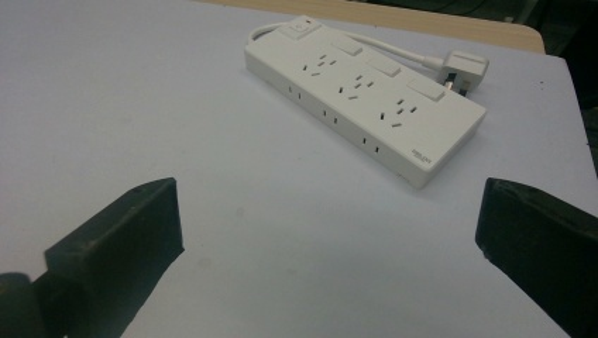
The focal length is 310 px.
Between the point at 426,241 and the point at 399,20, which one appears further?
the point at 399,20

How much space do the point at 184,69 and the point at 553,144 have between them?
1.154ft

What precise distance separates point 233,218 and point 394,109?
152mm

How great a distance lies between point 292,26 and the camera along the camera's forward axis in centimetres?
31.9

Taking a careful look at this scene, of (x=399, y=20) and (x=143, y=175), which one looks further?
(x=399, y=20)

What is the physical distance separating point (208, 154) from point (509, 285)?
23.4 centimetres

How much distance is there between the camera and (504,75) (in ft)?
0.990

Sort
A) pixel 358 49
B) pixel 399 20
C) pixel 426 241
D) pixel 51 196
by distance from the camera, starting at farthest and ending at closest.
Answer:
pixel 399 20 > pixel 358 49 > pixel 51 196 > pixel 426 241

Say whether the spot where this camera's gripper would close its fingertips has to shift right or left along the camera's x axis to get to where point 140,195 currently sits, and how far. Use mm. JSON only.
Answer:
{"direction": "left", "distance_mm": 49}

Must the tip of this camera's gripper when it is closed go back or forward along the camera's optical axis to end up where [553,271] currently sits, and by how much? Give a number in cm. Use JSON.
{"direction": "back", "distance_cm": 4.4}

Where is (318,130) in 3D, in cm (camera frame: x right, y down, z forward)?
(1.7, -3.4, 26.9)

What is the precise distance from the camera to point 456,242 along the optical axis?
0.205 meters

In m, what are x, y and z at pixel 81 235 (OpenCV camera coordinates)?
(-0.044, 0.014, 0.061)

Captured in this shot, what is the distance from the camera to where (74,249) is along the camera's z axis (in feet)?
0.187

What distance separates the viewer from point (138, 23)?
0.388m

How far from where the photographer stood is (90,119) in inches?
11.39

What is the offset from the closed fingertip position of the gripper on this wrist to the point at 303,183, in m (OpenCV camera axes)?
(-0.005, 0.005, 0.125)

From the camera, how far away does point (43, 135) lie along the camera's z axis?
27.9cm

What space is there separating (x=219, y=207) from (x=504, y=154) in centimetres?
23.0

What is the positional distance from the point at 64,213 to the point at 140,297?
212 millimetres

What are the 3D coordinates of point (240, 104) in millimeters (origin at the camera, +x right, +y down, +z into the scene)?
(-55, -61, 292)

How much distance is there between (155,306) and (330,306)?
0.354ft

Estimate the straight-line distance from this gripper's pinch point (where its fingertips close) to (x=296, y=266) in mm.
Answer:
106

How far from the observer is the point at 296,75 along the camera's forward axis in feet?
0.903

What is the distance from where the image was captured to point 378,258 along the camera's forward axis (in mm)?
201

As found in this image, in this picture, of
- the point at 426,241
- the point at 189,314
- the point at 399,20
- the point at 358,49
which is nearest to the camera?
the point at 189,314

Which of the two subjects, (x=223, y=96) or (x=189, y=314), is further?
(x=223, y=96)
